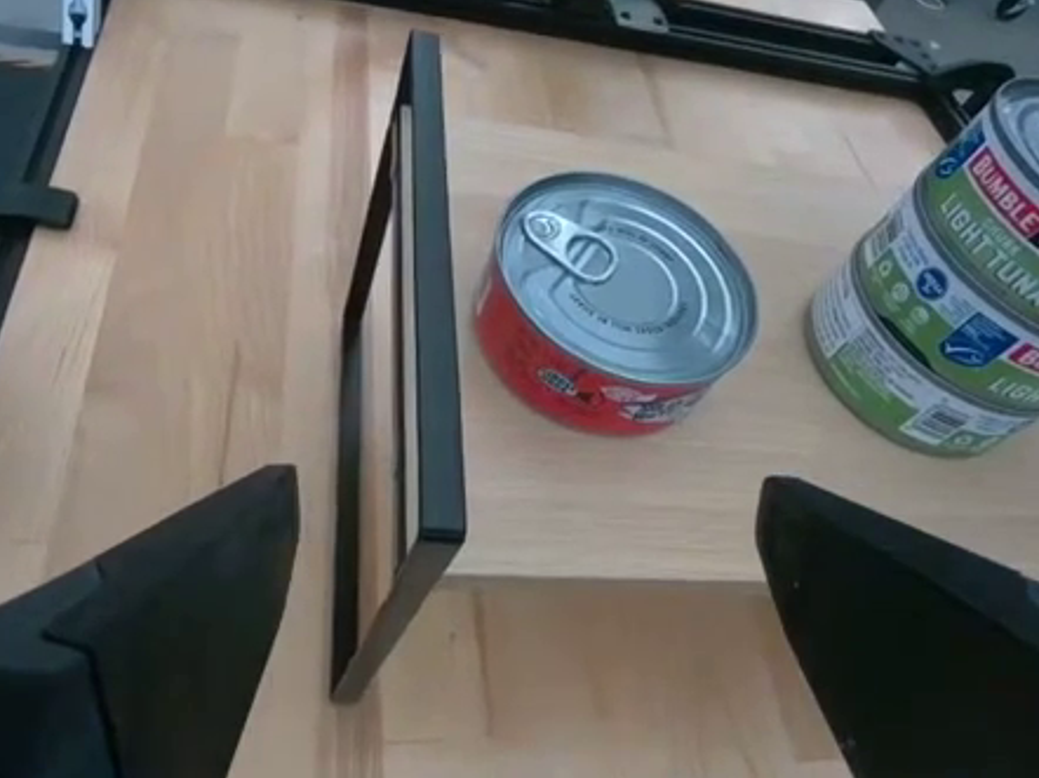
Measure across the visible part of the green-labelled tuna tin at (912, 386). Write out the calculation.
True size ≈ 7.6 cm
Edges: (811, 301), (987, 449)
Apparent size = sqrt((987 - 811)^2 + (449 - 301)^2) = 230 px
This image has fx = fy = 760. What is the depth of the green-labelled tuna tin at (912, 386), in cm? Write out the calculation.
Depth = focal length * true size / apparent size = 760 * 7.6 / 230 = 25.1 cm
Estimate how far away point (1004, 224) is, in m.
0.208
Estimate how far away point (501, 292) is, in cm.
22.3
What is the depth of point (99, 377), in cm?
37.1
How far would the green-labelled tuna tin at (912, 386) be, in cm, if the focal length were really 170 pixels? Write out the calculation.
Depth = focal length * true size / apparent size = 170 * 7.6 / 230 = 5.6 cm
